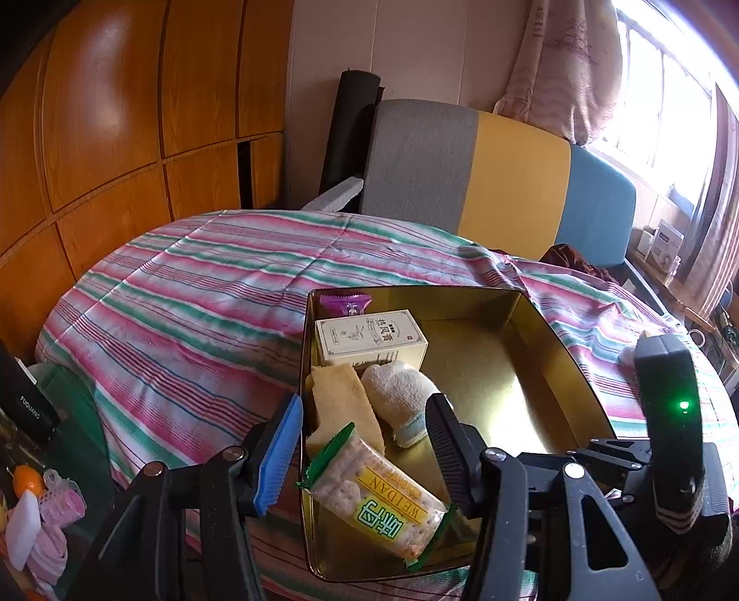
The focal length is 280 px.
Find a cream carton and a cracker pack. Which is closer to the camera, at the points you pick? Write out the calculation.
Cream carton: pixel (370, 340), depth ≈ 26.6 cm
Cracker pack: pixel (384, 499), depth ≈ 15.9 cm
Compare the depths: 15.9 < 26.6
Closer: cracker pack
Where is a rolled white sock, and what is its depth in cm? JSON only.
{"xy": [402, 398], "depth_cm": 22.6}
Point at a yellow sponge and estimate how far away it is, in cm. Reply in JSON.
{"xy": [342, 402], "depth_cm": 21.1}
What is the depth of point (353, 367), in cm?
25.5
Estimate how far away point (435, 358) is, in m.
0.32
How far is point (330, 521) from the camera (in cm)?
18.3
